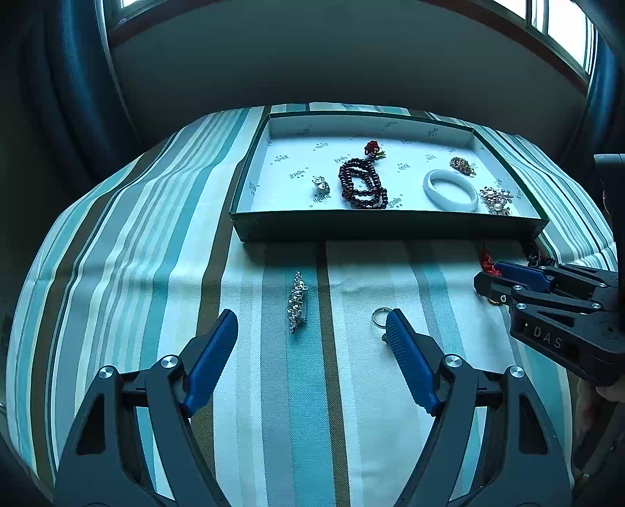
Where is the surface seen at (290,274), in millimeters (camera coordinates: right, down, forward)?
(-17, 16, 182)

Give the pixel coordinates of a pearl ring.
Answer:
[381, 315]

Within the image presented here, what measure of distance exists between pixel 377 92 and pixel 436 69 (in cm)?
22.3

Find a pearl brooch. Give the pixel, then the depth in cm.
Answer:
(497, 201), 21.3 cm

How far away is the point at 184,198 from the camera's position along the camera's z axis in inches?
9.70

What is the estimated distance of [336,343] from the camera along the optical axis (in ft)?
0.491

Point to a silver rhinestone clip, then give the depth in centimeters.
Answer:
(298, 302), 15.9 centimeters

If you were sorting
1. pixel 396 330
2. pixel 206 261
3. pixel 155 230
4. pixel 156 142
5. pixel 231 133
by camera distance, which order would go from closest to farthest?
pixel 396 330 < pixel 206 261 < pixel 155 230 < pixel 231 133 < pixel 156 142

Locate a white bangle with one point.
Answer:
(451, 190)

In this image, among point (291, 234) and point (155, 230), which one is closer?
point (291, 234)

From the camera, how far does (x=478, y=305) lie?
0.158 meters

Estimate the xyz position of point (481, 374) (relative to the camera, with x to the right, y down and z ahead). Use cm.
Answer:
(6.4, 4.6, 6.6)

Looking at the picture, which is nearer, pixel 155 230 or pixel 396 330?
pixel 396 330

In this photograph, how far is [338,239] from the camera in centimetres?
19.9

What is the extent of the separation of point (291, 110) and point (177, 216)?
1.095ft

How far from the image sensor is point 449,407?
0.169 ft

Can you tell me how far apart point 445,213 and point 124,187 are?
0.424 metres

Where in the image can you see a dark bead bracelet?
(361,183)

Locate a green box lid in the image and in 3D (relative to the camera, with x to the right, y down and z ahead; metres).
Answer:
(391, 228), at (0.063, -0.020, 0.187)

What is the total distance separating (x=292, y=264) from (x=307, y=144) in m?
0.192

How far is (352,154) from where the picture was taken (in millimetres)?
282

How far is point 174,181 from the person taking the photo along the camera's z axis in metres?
0.268

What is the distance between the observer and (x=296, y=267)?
186 mm
